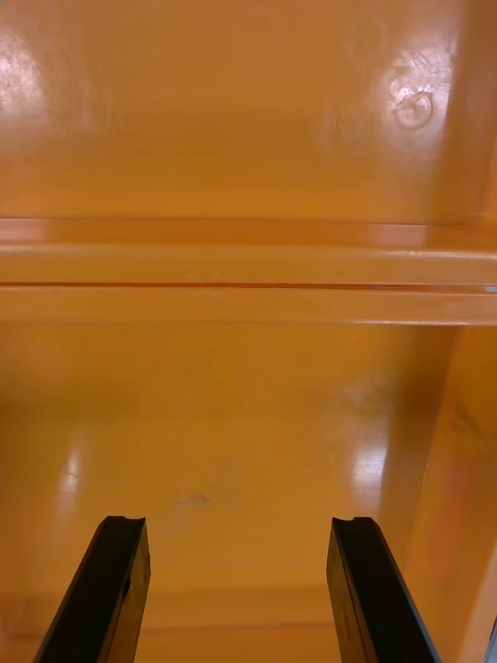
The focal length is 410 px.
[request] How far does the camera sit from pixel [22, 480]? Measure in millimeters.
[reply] 258 mm
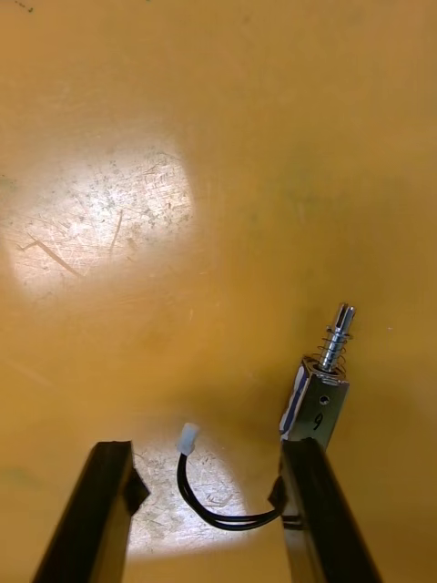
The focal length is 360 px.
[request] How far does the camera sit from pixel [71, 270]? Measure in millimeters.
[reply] 126 mm
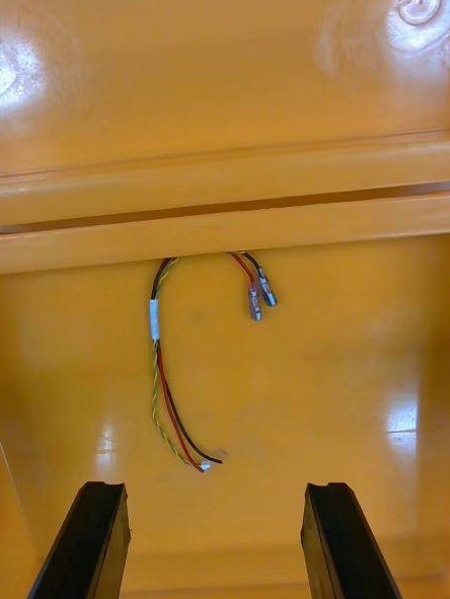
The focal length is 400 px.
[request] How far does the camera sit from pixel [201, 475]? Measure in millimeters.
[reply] 265 mm
